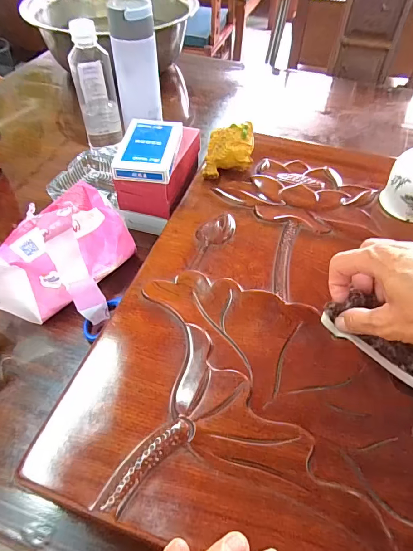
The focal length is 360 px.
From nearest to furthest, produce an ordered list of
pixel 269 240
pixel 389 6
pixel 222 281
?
pixel 222 281 → pixel 269 240 → pixel 389 6

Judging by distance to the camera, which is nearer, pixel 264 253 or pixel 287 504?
pixel 287 504

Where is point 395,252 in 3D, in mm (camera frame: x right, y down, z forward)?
(141, -17, 270)

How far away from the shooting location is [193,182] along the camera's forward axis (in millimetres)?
462

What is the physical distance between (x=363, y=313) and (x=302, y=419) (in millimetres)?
97

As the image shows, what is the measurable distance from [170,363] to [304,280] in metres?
0.16

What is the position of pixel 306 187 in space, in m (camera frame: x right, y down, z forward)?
(0.124, -0.110, 0.451)

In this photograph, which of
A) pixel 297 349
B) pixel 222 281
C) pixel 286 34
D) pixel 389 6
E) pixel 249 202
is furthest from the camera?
pixel 286 34

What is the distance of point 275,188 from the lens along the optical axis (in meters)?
0.45

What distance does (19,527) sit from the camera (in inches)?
10.89

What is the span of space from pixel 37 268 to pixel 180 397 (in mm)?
197

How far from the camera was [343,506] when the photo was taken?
0.24 m

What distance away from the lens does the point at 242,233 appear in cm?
40.5

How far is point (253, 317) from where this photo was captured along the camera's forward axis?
336mm

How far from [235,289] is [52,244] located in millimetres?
251

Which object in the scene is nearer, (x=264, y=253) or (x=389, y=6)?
(x=264, y=253)

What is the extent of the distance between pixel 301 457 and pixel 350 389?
0.07 metres

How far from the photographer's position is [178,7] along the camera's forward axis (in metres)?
0.81

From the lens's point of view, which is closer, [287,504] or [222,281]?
[287,504]

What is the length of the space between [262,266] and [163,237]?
0.11 metres

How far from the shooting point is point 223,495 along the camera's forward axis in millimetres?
237

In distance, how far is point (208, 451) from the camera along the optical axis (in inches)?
9.99

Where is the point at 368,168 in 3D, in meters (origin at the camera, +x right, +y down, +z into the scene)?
(0.216, -0.143, 0.485)
